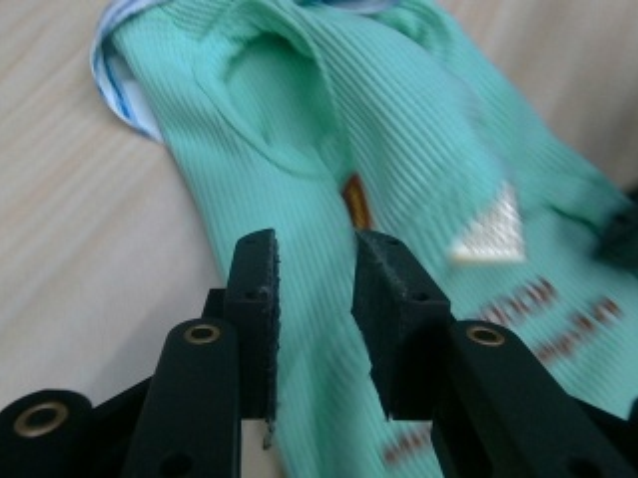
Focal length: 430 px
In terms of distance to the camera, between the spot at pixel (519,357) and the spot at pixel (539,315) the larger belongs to the spot at pixel (539,315).
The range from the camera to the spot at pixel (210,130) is 153 millimetres.
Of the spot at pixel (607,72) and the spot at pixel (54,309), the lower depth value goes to the spot at pixel (54,309).
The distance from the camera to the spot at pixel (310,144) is 157 millimetres.
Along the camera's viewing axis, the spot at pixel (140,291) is 142 millimetres out.
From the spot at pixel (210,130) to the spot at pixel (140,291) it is 62 millimetres.
